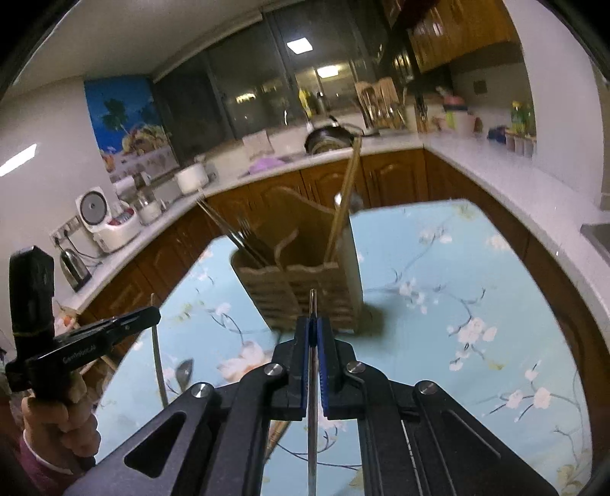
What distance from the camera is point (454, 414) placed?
0.047m

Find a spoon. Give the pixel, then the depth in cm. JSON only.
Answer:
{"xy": [184, 370], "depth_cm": 31.5}

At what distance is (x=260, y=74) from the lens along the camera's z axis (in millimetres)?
1471

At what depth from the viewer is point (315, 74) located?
1.413 meters

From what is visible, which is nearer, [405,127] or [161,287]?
[161,287]

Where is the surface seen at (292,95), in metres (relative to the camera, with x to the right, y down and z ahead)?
(-0.140, -1.341, 1.550)

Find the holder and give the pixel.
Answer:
[305,289]

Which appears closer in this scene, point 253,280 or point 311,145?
point 253,280

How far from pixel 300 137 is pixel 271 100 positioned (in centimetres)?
46.4

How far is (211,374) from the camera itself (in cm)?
30.2

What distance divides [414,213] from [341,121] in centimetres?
126.7

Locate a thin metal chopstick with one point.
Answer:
[313, 400]

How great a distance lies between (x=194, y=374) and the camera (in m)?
0.306

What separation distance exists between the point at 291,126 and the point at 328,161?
26.27 inches

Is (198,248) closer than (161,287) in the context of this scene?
No

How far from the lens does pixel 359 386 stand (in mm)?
68

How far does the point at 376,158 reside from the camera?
113.5cm

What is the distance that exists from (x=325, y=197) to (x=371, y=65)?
3.930 ft

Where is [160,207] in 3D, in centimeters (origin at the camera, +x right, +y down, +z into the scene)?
(-101.9, -37.0, 134.2)

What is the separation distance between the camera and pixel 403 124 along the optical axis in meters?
1.298
